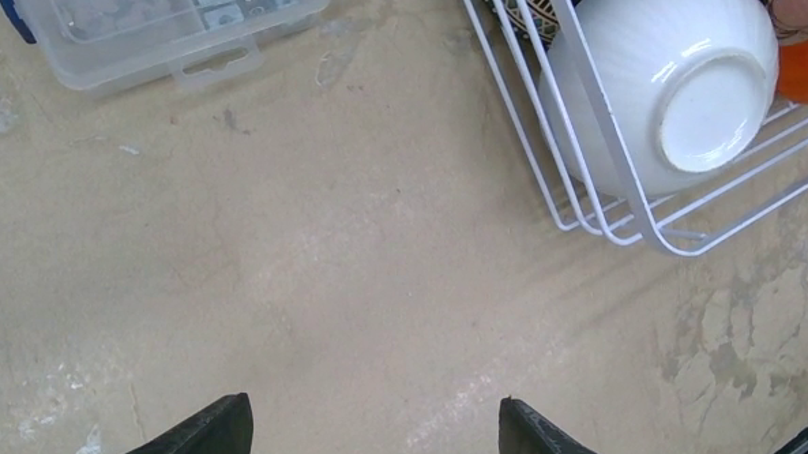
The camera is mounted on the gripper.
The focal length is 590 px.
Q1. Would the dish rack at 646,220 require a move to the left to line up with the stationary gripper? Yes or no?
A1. yes

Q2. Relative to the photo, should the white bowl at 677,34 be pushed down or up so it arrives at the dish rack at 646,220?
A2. down

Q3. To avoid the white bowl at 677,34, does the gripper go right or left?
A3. left

